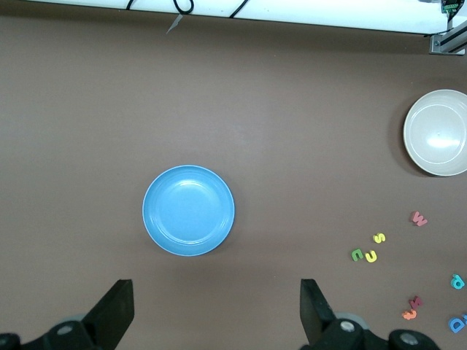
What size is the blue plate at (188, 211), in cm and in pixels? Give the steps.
True span ≈ 20.0 cm
Opposite edges: (142, 210), (235, 210)
Apparent span = 235 − 142 = 93 px
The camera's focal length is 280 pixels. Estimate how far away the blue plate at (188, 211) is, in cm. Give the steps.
Distance from the camera = focal length × true span / apparent span = 280 × 20.0 / 93 = 60.2 cm
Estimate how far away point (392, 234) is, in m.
0.66
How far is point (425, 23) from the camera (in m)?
0.62
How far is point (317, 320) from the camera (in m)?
0.12
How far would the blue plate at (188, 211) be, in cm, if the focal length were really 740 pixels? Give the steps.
Distance from the camera = focal length × true span / apparent span = 740 × 20.0 / 93 = 159.1 cm
